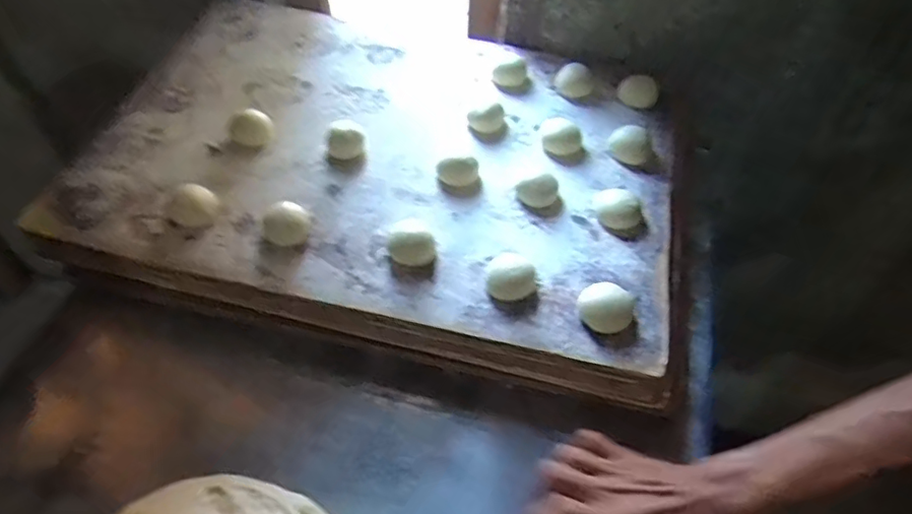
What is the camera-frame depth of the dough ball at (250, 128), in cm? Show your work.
Opposite edges: (227, 128), (274, 128)
True size parallel to the image plane: about 5.0 cm
Apparent size = 274 - 227 = 47 px
Focal length: about 590 px
Depth = focal length * true size / apparent size = 590 * 5.0 / 47 = 62.8 cm
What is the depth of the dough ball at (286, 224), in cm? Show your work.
Opposite edges: (262, 224), (311, 224)
True size parallel to the image plane: about 4.6 cm
Apparent size = 311 - 262 = 49 px
Depth = focal length * true size / apparent size = 590 * 4.6 / 49 = 55.4 cm
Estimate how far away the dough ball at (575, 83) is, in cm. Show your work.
Opposite edges: (552, 80), (593, 80)
True size parallel to the image plane: about 4.7 cm
Apparent size = 593 - 552 = 41 px
Depth = focal length * true size / apparent size = 590 * 4.7 / 41 = 67.6 cm
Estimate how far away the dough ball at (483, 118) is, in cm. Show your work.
Opposite edges: (466, 118), (504, 118)
True size parallel to the image plane: about 4.2 cm
Apparent size = 504 - 466 = 38 px
Depth = focal length * true size / apparent size = 590 * 4.2 / 38 = 65.2 cm
